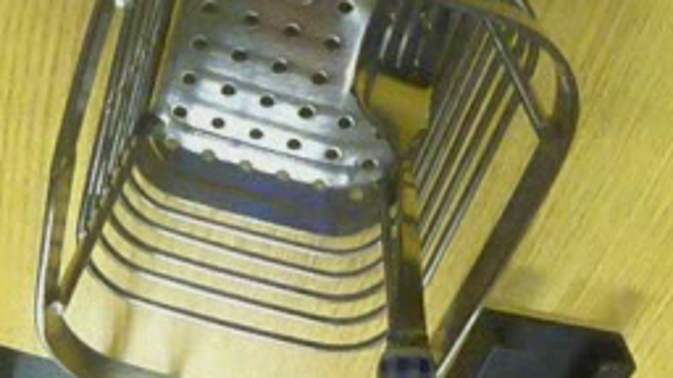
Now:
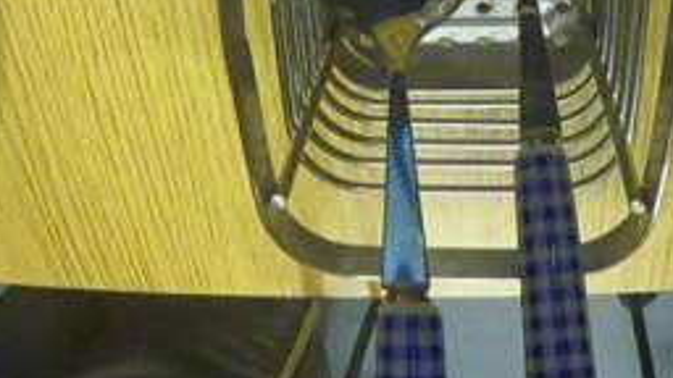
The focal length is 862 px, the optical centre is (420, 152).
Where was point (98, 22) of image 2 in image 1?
out of view
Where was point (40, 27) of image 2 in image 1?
out of view
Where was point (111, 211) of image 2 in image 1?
out of view
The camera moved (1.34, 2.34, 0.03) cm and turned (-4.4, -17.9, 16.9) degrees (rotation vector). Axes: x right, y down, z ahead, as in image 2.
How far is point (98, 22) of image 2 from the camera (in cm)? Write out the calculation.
In image 1: out of view, so can't triangulate
Depth by eye: about 25.3 cm
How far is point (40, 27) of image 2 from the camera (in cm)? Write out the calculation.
In image 1: out of view, so can't triangulate
Depth by eye: about 25.6 cm
